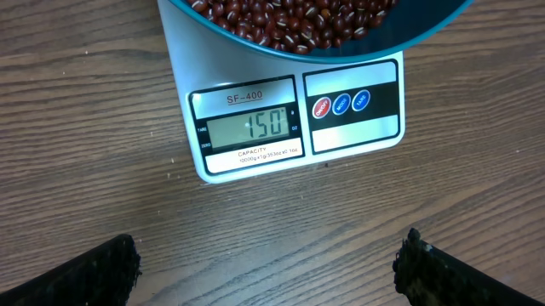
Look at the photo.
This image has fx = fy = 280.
Lining up the fingers on the white scale at [247, 127] means moving them 1.7 centimeters to the left and 0.7 centimeters up.
Counting only the direction the gripper points, the white scale at [247, 127] is ahead of the jaw tips by 10.1 centimeters.
